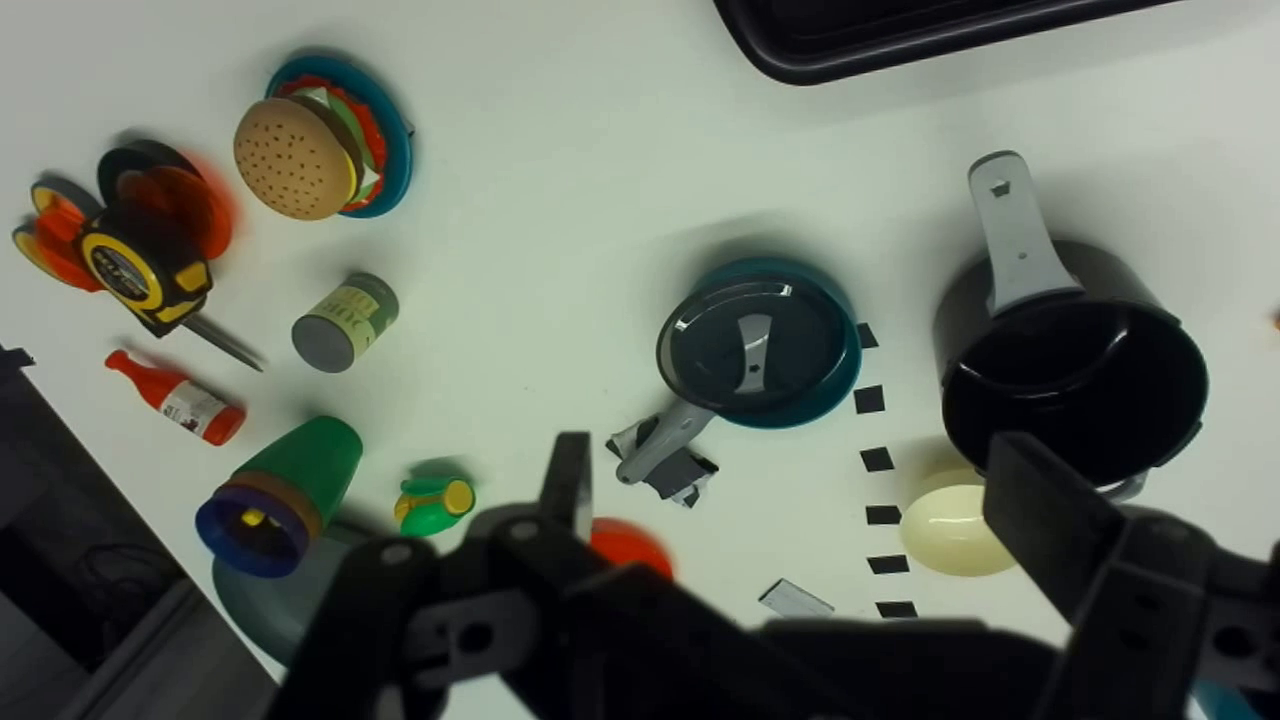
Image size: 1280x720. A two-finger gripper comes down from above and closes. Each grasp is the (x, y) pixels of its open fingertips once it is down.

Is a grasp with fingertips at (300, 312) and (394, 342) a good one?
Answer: Yes

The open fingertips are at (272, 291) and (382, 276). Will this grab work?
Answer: No

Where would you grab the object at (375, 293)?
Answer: [[309, 287], [383, 353]]

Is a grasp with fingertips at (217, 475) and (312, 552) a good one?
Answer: Yes

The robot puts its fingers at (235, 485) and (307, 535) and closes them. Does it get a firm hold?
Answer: No

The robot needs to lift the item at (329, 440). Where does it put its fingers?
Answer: [[217, 476], [322, 546]]

